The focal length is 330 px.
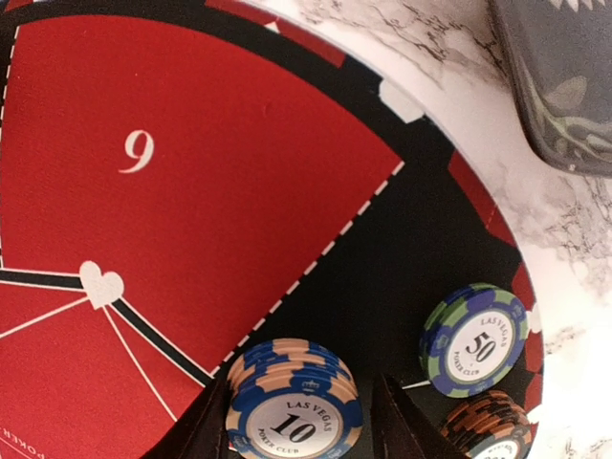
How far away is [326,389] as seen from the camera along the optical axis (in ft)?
0.25

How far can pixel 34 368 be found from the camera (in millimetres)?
93

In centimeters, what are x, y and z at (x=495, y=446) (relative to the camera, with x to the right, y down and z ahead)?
(7.3, 8.0, 8.8)

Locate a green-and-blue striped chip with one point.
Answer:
[476,339]

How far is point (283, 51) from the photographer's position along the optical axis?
0.274 ft

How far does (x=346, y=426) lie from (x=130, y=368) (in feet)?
0.24

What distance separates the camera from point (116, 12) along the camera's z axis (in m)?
0.08

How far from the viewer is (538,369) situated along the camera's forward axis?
0.11 metres

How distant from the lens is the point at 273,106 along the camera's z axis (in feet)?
0.28

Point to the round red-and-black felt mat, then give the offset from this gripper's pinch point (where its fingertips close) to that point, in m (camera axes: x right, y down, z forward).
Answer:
[191, 142], offset (-0.030, -0.075, -0.008)

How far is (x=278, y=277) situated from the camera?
93 millimetres

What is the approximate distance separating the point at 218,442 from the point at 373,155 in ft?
0.30

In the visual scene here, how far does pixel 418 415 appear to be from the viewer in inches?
2.69

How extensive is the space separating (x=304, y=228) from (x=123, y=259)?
0.06 m

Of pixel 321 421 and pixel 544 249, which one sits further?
pixel 544 249

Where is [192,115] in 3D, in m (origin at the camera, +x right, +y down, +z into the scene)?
(-0.029, -0.031, 0.085)

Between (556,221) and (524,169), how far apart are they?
1.06 inches

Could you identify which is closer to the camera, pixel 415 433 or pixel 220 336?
pixel 415 433
